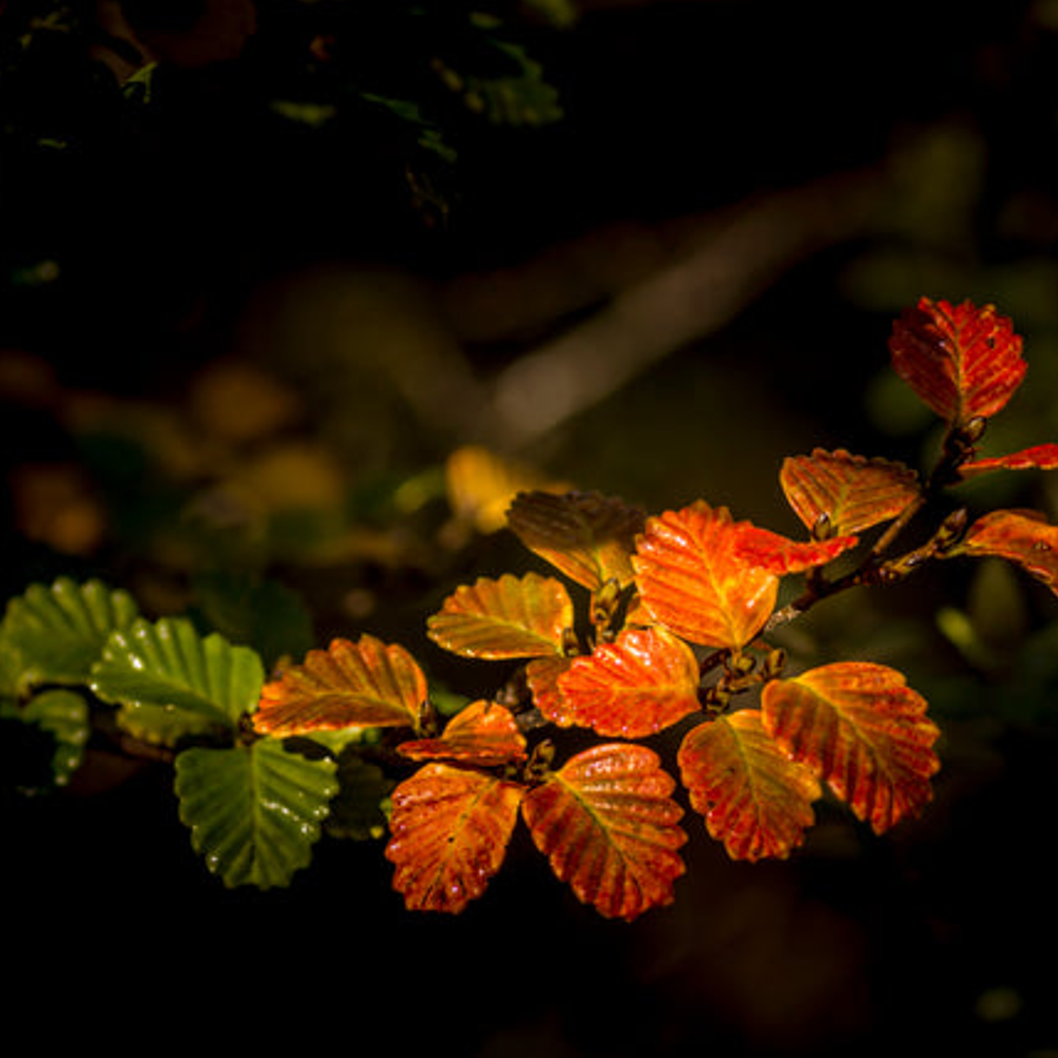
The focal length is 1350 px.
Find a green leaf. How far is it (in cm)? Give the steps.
Location: (179, 671)
Opposite edges: (102, 658), (260, 685)
Apparent size = sqrt((260 - 102)^2 + (685 - 658)^2) = 160 px
Physical size ≈ 2.6 cm
Depth = focal length * physical size / apparent size = 1350 * 2.6 / 160 = 21.9 cm
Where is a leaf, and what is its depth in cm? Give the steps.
Location: (611, 829)
Opposite edges: (579, 755), (643, 910)
Apparent size = sqrt((643 - 579)^2 + (910 - 755)^2) = 168 px
Physical size ≈ 2.4 cm
Depth = focal length * physical size / apparent size = 1350 * 2.4 / 168 = 19.3 cm
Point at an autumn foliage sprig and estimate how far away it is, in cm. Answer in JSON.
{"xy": [685, 663], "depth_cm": 19.8}
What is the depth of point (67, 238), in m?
0.244
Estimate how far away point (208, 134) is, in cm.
24.2
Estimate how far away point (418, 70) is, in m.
0.243
